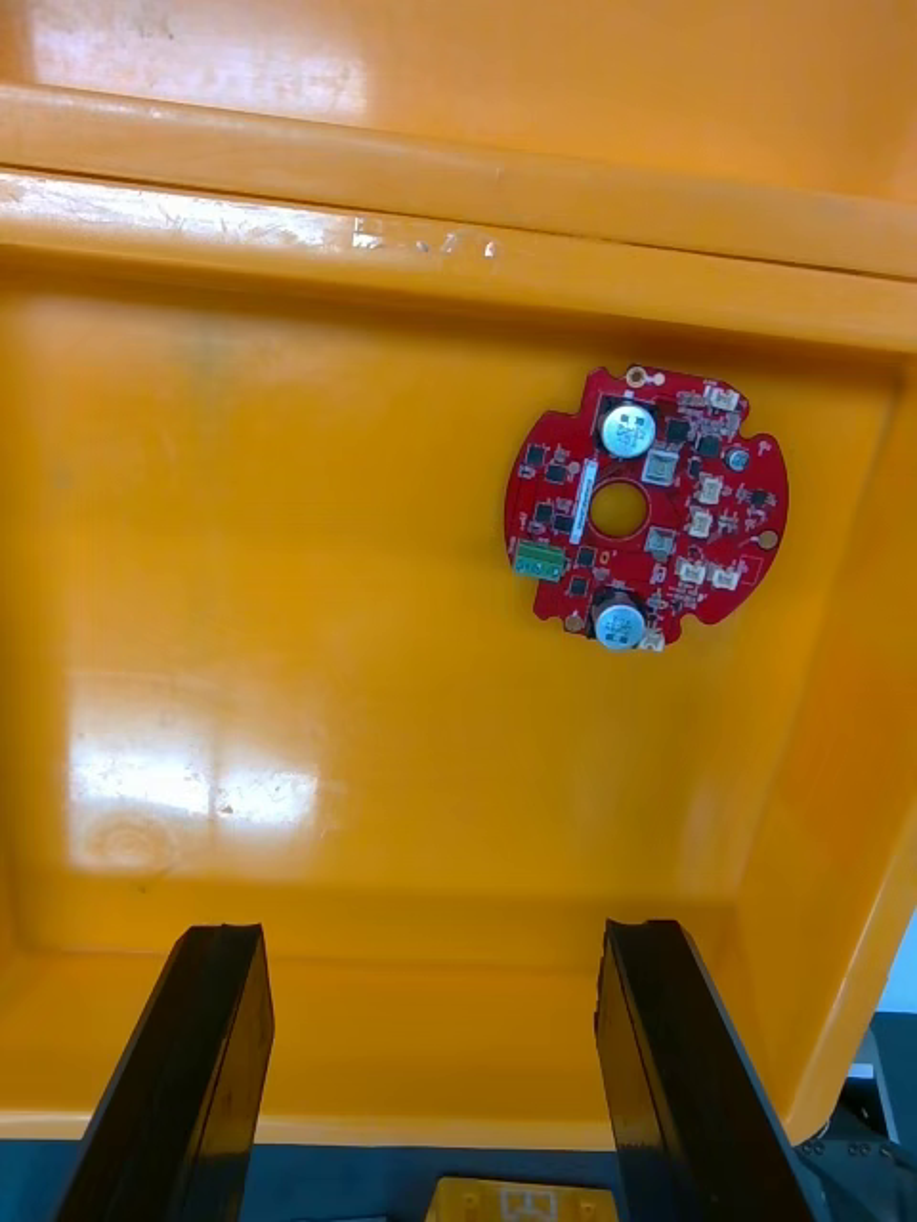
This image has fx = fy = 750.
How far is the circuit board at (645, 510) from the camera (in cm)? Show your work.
Actual size ≈ 8.8 cm
Endpoints: (621, 648), (670, 371)
Apparent size = √((670 − 621)² + (648 − 371)²) = 281 px
Depth = focal length × actual size / apparent size = 750 × 8.8 / 281 = 23.5 cm
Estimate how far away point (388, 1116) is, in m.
0.27
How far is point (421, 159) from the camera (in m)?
0.16
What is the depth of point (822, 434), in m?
0.25
